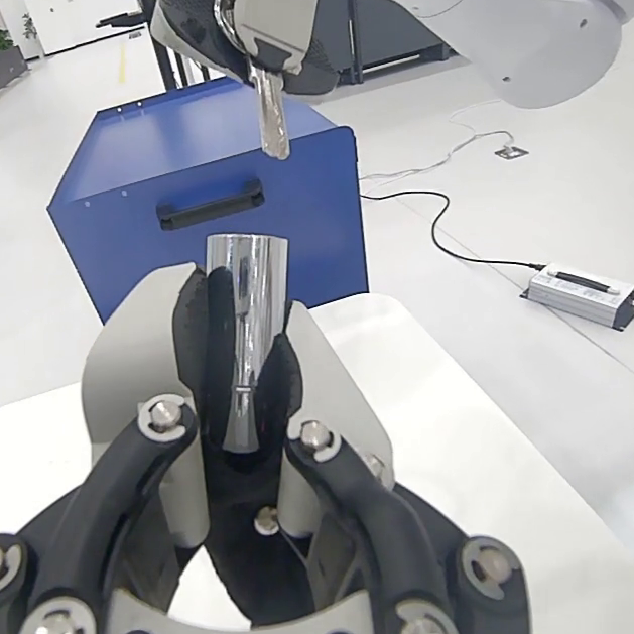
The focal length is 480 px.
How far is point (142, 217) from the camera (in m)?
0.639
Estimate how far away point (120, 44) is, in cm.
682.2
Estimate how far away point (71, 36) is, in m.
6.390
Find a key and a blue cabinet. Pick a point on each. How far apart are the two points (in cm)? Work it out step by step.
Key: pixel (271, 112), depth ≈ 13.3 cm
Blue cabinet: pixel (214, 200), depth ≈ 63.4 cm
Offset in the image plane ≈ 10.8 cm
Depth offset = 63.4 - 13.3 = 50.1 cm
Total distance = sqrt(offset in the image plane^2 + depth offset^2) = sqrt(10.8^2 + 50.1^2) = 51.3 cm
